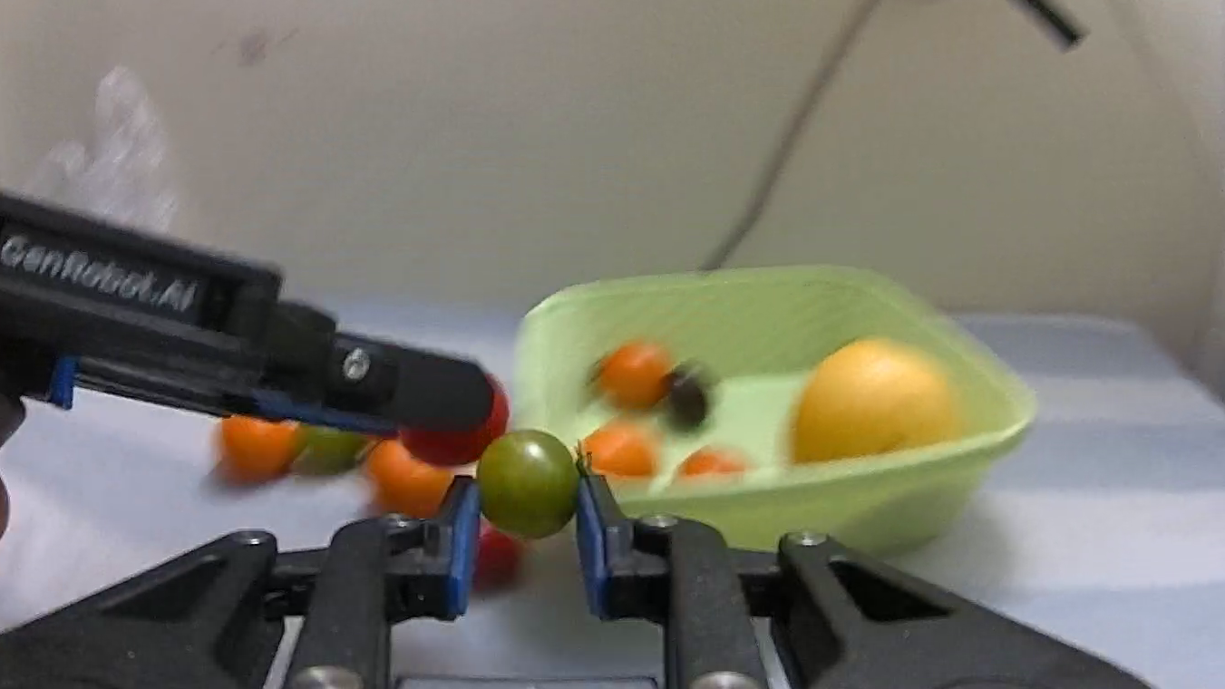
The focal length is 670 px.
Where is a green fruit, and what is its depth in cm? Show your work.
Pixel: (529, 483)
Edge pixels: (528, 430), (528, 539)
Apparent span = 539 - 430 = 109 px
Physical span ~ 2.2 cm
Distance = focal length * physical span / apparent span = 670 * 2.2 / 109 = 13.5 cm
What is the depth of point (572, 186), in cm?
45.6
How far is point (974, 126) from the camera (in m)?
0.344
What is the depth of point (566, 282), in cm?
48.7
